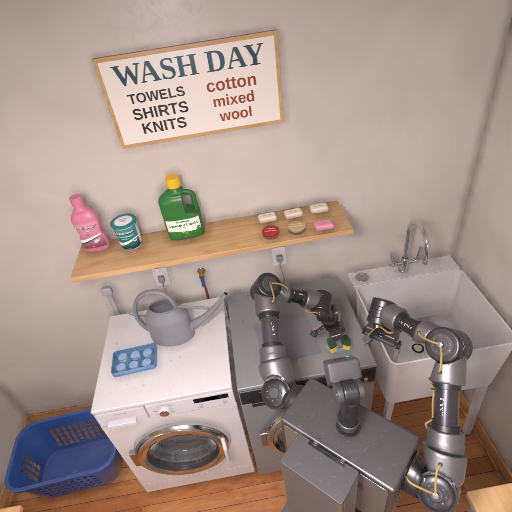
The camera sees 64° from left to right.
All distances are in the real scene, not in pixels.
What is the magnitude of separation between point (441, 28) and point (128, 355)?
187.0 centimetres

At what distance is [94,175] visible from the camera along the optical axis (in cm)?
166.6

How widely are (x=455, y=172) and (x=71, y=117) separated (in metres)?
1.664

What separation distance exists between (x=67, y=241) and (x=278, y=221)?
962mm

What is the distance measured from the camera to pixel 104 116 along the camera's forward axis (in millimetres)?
1527

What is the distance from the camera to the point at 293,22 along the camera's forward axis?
1.416 m

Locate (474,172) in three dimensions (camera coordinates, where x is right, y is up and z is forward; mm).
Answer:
(1019, 389, 1892)

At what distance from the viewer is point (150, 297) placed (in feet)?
6.949

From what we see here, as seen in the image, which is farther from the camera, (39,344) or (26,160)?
(39,344)

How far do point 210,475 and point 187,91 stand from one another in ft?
6.314

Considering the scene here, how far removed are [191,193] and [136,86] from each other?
450 mm

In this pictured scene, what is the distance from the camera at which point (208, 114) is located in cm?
155.9

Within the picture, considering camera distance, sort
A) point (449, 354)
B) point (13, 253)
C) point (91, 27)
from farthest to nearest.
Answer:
point (13, 253) → point (91, 27) → point (449, 354)

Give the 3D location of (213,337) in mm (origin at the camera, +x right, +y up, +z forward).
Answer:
(-202, -387, 1927)

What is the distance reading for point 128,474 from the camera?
232.0cm

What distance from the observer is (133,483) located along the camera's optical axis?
227.9 cm

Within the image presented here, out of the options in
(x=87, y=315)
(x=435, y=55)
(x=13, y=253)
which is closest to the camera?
(x=435, y=55)

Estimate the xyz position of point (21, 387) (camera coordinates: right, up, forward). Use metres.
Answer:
(-1.402, -0.786, 2.426)

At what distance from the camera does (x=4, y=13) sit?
1293mm

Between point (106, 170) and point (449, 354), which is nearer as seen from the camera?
point (449, 354)

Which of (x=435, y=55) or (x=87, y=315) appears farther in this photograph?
(x=87, y=315)

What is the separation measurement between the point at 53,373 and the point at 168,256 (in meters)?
1.266

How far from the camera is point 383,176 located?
6.069 feet
